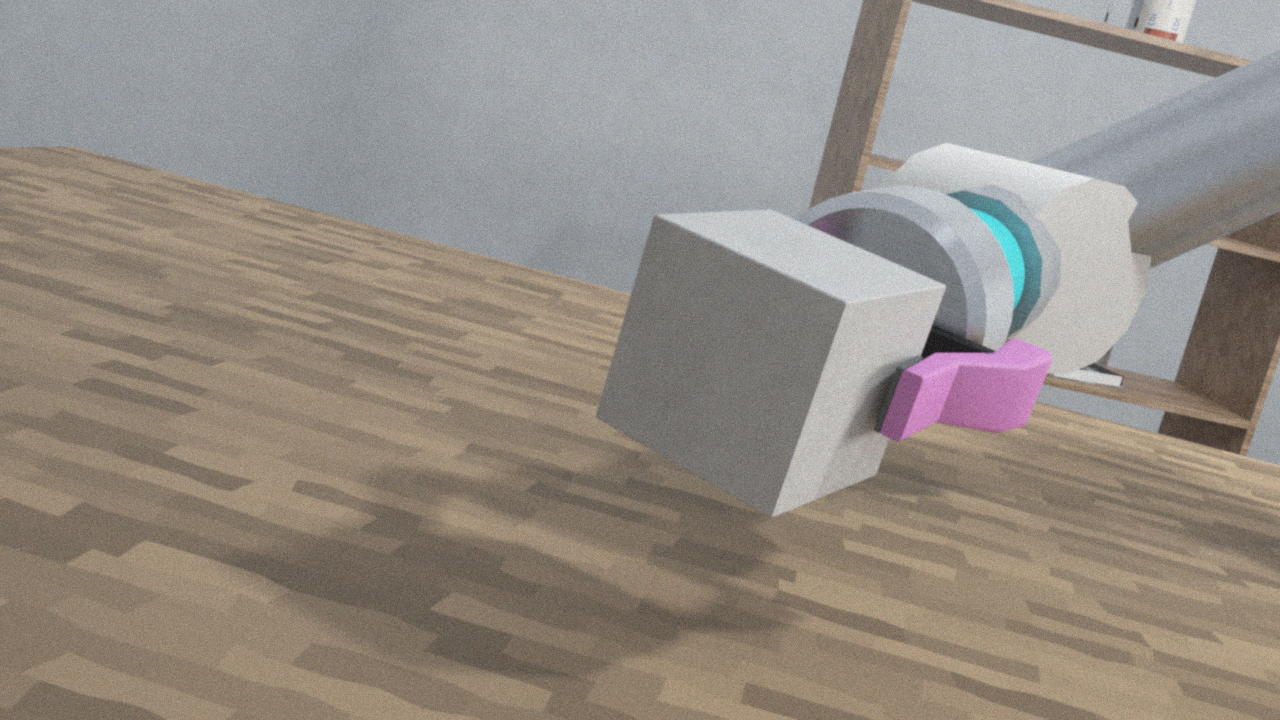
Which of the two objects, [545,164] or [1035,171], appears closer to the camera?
[1035,171]

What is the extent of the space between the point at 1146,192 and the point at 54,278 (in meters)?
0.466

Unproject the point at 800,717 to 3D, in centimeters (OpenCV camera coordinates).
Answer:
(4.0, 9.0, 33.8)

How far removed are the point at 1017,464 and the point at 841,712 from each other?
14.10 inches

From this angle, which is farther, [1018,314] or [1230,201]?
[1230,201]

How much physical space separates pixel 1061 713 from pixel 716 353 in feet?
0.492

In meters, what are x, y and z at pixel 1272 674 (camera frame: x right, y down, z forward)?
(0.214, 0.106, 0.454)

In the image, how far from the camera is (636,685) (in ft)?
1.096

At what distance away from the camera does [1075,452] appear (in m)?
0.737

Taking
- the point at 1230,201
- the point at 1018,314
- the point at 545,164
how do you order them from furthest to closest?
the point at 545,164, the point at 1230,201, the point at 1018,314

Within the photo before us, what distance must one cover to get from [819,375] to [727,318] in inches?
1.11

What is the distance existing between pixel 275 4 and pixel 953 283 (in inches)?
143.11

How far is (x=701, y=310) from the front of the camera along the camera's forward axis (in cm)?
33.4

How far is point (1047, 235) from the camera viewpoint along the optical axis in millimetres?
525

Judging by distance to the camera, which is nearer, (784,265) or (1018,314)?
(784,265)

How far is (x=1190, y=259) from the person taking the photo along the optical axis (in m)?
4.078

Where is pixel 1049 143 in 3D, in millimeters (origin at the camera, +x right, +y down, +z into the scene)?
(1210, -640, 3967)

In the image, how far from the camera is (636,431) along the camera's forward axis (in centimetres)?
35.0

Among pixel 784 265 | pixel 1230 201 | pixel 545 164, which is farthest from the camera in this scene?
pixel 545 164

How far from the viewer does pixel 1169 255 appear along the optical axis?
1.850 ft

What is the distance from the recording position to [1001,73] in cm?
391.1

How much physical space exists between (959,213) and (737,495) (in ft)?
0.478

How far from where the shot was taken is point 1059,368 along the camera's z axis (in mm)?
554
